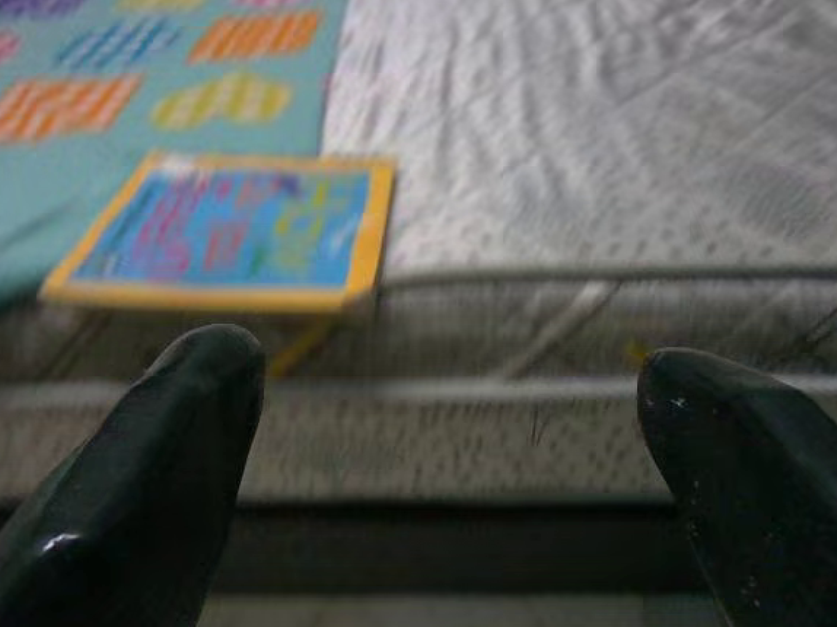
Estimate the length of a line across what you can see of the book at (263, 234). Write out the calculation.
Real span ≈ 19.0 cm
Endpoints: (89, 230), (384, 238)
Span in the image = √((384 − 89)² + (238 − 230)²) = 295 px
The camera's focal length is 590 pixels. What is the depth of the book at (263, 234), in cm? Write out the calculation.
Depth = focal length × real span / span in the image = 590 × 19.0 / 295 = 38.0 cm
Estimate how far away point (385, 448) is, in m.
0.411
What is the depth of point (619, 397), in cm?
36.3
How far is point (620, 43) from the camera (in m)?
0.591
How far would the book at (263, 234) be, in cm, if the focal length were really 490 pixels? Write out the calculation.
Depth = focal length × real span / span in the image = 490 × 19.0 / 295 = 31.6 cm
